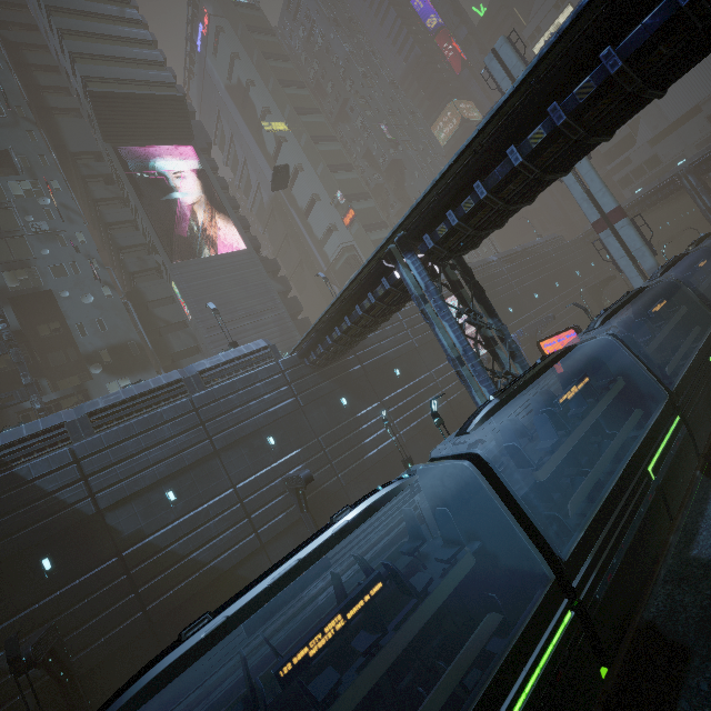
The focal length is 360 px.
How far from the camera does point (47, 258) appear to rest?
3178cm

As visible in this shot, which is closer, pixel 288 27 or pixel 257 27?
pixel 257 27

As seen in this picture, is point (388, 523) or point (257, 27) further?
point (257, 27)

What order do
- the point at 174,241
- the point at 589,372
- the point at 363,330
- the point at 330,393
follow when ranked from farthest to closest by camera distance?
the point at 174,241 > the point at 330,393 > the point at 363,330 > the point at 589,372

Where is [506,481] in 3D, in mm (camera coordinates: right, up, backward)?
(3181, -2664, -7512)

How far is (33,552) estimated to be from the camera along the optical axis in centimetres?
1627

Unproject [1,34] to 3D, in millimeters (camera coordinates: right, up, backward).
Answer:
(-38475, 34851, -38656)

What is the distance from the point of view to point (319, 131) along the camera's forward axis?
201 feet

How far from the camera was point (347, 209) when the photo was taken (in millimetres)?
58188

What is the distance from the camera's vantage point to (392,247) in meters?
15.3

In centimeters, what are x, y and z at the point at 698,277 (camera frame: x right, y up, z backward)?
(1811, 414, -1878)

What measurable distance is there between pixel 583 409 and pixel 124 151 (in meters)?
69.4

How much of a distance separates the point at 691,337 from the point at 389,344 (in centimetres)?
1861

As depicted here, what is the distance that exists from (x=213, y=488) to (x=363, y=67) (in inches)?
3192

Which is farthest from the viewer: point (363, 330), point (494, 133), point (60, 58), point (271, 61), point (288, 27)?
point (288, 27)

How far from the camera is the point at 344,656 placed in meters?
6.30

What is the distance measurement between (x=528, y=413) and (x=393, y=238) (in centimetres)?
974

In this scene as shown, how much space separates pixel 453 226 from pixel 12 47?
189 feet

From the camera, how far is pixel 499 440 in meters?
14.5

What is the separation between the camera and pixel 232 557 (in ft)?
63.9

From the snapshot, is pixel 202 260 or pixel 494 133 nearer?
pixel 494 133

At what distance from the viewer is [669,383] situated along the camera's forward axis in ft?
44.4

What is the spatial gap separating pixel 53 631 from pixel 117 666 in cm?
327
